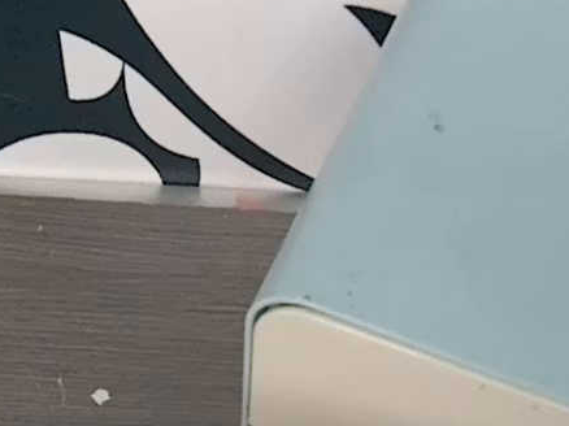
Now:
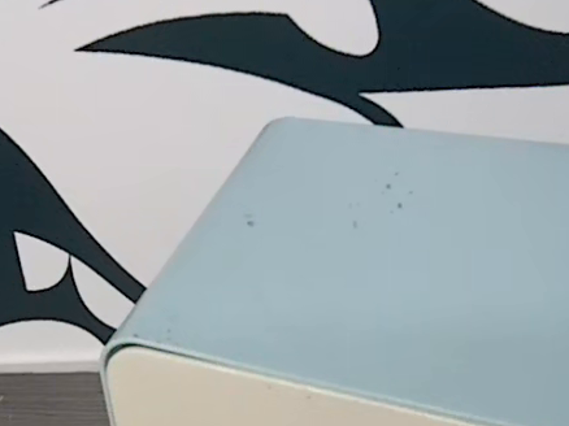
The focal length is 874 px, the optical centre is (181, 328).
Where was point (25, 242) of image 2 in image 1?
[71, 42]
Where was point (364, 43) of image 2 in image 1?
out of view
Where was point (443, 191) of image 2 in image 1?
out of view
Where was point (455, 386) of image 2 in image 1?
out of view
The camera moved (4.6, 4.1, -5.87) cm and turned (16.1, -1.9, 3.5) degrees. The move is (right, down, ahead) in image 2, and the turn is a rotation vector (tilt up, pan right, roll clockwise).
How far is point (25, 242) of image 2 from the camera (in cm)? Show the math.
In image 1: (71, 42)
Lens distortion: small, but non-square pixels can throw off triangulation
Estimated depth ≈ 48.3 cm
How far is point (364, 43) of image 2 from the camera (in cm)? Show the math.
In image 1: out of view, so can't triangulate
Estimated depth ≈ 40.7 cm
